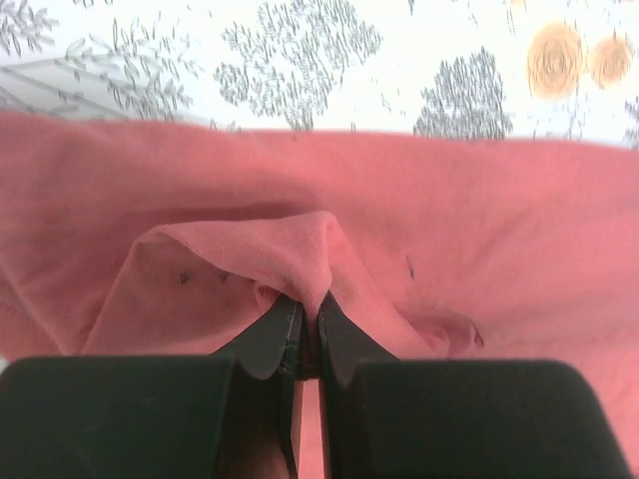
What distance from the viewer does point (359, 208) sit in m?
0.181

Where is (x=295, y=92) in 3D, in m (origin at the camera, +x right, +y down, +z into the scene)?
(-0.007, -0.065, 0.168)

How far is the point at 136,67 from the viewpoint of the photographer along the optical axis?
0.485ft

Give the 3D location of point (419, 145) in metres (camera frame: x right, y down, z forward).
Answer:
(0.052, -0.048, 0.190)

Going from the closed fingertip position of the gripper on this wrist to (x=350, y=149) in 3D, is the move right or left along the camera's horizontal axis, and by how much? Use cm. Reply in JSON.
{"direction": "right", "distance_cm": 1.9}

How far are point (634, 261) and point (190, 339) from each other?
0.297 metres

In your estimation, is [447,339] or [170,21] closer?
[170,21]

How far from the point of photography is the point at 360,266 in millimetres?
177

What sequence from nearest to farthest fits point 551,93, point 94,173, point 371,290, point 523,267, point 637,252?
point 94,173 < point 371,290 < point 551,93 < point 523,267 < point 637,252

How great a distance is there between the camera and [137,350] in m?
0.153

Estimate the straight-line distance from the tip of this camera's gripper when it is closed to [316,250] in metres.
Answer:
0.019

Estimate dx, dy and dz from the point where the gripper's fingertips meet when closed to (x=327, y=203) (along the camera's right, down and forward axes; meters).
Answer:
(0.009, -0.036, 0.023)

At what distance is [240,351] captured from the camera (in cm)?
8.1

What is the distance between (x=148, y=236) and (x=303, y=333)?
81 mm

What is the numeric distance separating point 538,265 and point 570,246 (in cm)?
2.6

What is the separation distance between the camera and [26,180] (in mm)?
135

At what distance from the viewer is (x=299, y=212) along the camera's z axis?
16.9 centimetres

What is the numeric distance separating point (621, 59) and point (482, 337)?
6.92 inches

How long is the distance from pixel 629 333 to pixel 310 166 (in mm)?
295

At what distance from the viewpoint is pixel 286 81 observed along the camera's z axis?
0.166 metres

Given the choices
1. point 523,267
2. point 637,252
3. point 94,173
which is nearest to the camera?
point 94,173

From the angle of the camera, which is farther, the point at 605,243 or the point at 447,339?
the point at 605,243

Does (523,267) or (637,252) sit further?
(637,252)

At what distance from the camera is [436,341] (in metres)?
0.216

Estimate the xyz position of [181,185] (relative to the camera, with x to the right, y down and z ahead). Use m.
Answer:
(-0.050, -0.022, 0.149)

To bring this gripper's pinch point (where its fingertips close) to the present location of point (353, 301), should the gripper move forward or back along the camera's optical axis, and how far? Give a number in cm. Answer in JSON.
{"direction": "forward", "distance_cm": 2.2}

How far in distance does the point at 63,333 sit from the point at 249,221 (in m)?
0.084
